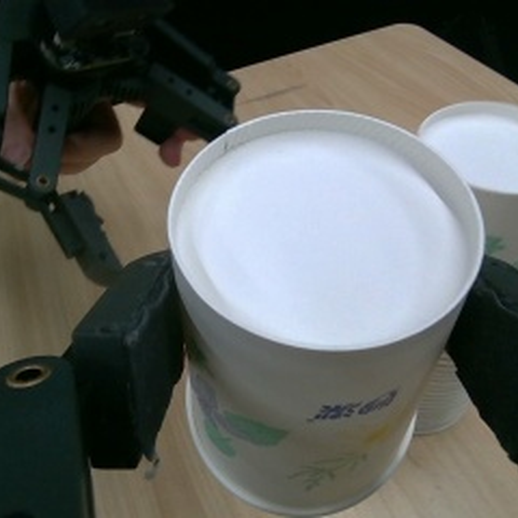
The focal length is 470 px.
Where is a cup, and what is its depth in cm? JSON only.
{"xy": [324, 221], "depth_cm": 8.3}
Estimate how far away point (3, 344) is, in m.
0.33
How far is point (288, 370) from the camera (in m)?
0.07
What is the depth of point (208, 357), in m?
0.08
